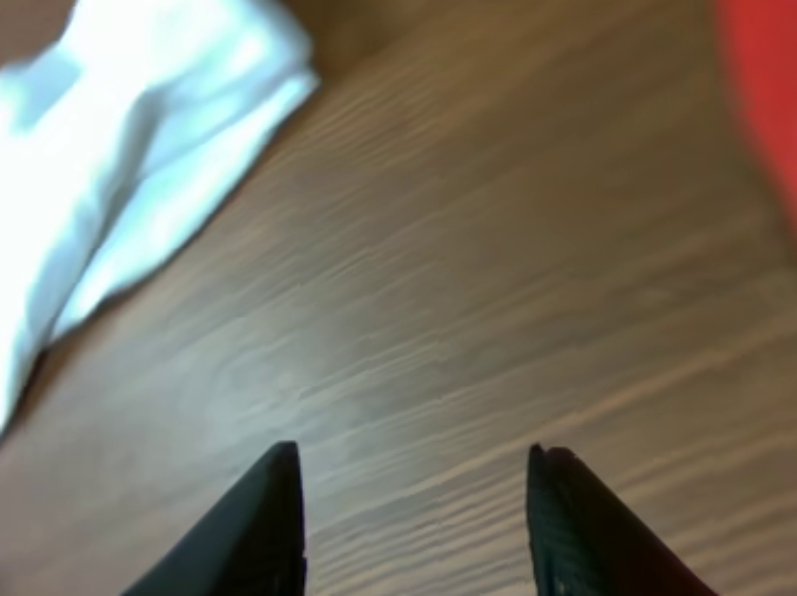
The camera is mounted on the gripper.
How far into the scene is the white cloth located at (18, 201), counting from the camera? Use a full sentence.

The camera depth at the white cloth is 34.8 cm.

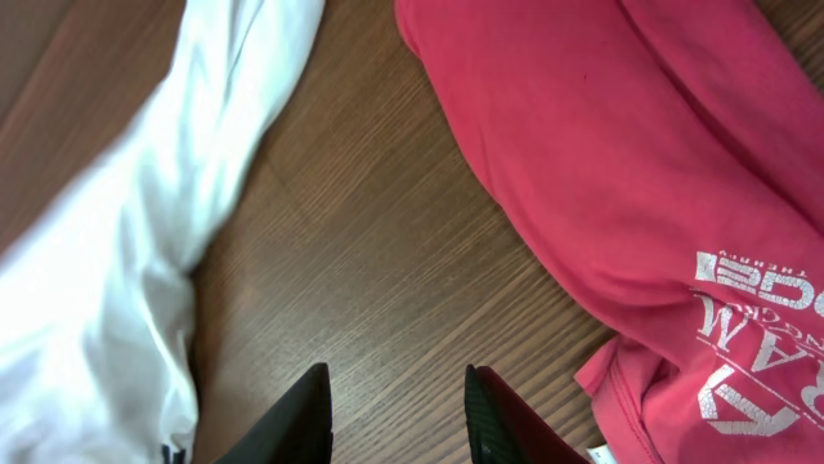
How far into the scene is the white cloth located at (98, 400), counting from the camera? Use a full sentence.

The camera depth at the white cloth is 36.2 cm.

